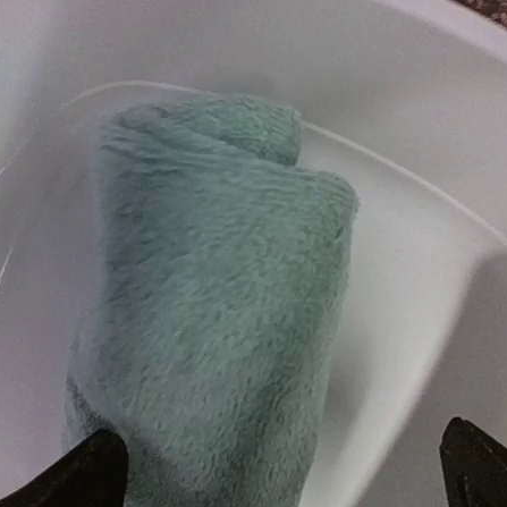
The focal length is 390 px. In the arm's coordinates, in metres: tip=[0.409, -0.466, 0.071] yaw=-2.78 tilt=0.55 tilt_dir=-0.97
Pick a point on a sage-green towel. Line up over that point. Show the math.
Sage-green towel: pixel (203, 346)
Spot straight below the gripper: (303, 402)
Gap right in the image ≈ -0.022 m
Gap up in the image ≈ 0.029 m
Image right, in the arm's axes = (cos(yaw), sin(yaw)) = (cos(-2.78), sin(-2.78)) = (-0.935, -0.354)
Image up, in the arm's axes = (-sin(yaw), cos(yaw)) = (0.354, -0.935)
Move = gap right · image right + gap up · image up = -0.022 · (-0.935, -0.354) + 0.029 · (0.354, -0.935) = (0.031, -0.019) m
Target = tip + move = (0.409, -0.466) + (0.031, -0.019) = (0.440, -0.485) m
Length of the move = √(0.031² + (-0.019)²) = 0.036 m
Lined up already (within 0.02 m)? 0.036 ≥ 0.02, so no
